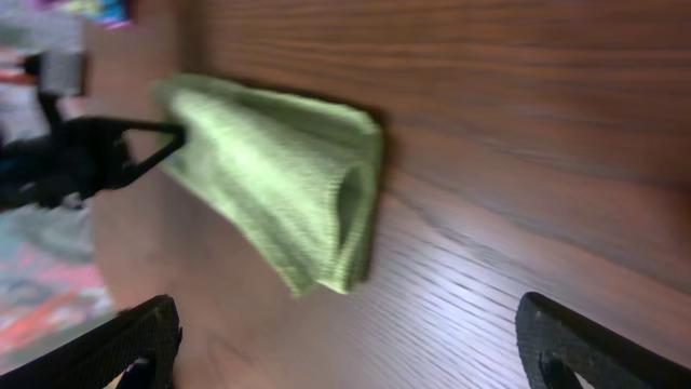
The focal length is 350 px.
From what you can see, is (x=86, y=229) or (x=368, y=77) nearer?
(x=368, y=77)

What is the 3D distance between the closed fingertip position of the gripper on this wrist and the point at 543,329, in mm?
50

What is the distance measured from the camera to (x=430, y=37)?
15.7 centimetres

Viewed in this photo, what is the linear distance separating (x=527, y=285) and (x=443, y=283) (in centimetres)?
3.8

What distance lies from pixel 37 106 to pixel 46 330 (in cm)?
135.8

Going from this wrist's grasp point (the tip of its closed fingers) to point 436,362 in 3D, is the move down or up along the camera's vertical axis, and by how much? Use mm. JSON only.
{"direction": "down", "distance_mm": 49}

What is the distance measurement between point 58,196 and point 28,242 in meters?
1.19

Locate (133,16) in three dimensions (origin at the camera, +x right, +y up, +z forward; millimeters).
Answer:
(-282, 238, 469)

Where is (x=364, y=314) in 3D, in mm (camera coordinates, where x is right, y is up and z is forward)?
(13, -72, 206)

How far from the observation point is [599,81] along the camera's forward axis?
0.12 m

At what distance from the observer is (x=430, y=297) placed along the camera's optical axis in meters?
0.17

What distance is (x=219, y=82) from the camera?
1.001 feet

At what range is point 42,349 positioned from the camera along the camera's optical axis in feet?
4.06

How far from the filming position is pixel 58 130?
284 mm

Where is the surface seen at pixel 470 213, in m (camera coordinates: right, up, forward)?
(0.056, -0.009, 0.152)

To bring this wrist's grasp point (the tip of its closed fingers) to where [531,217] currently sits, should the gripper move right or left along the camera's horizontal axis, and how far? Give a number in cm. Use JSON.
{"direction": "right", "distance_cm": 7.3}

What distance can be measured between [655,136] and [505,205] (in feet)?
0.17

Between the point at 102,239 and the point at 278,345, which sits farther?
the point at 102,239

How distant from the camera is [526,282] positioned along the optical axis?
0.14 meters

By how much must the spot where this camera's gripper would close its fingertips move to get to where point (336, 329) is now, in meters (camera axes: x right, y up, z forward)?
(-0.004, -0.053, 0.131)

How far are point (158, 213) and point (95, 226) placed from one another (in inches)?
20.83

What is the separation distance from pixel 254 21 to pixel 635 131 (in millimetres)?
242

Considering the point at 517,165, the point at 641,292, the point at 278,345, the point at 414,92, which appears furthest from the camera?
the point at 278,345

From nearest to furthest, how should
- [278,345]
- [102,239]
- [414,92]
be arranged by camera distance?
1. [414,92]
2. [278,345]
3. [102,239]

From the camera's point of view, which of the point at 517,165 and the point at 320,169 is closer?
the point at 517,165

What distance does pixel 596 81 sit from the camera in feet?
0.38

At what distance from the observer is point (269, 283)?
0.28 m
